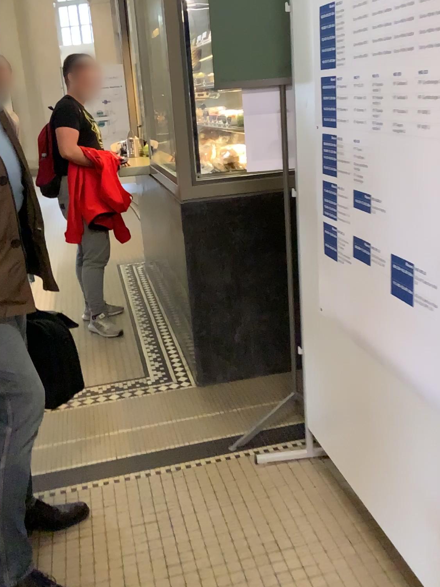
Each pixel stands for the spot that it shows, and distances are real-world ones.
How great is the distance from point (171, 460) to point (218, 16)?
171 cm

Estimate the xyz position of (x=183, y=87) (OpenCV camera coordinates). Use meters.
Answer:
(-0.16, -0.90, 2.68)

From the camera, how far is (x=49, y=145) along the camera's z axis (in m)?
3.83

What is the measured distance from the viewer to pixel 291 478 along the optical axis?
2.35 meters

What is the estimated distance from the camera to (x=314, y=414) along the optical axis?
91.5 inches

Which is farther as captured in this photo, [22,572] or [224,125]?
[224,125]

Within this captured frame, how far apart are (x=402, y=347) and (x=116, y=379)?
207 cm

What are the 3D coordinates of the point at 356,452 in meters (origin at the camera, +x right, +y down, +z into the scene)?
(0.42, 0.49, 1.97)

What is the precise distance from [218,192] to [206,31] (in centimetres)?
70

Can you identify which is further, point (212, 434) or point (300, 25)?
point (212, 434)

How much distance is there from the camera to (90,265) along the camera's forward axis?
12.7 feet

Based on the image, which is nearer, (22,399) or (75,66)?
(22,399)

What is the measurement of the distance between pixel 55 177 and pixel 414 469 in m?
2.98

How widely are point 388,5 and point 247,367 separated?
80.9 inches

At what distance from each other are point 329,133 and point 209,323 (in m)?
1.43

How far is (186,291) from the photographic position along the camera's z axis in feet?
10.0

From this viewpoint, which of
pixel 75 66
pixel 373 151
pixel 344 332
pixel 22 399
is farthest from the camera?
pixel 75 66

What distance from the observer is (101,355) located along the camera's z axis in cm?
367

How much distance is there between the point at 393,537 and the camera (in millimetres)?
1777

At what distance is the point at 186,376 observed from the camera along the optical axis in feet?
10.8

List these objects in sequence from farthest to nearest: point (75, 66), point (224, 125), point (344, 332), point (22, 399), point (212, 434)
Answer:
point (75, 66), point (224, 125), point (212, 434), point (344, 332), point (22, 399)

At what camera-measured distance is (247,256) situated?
298cm

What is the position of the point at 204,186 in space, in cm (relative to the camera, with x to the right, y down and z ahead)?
(-7, -49, 284)
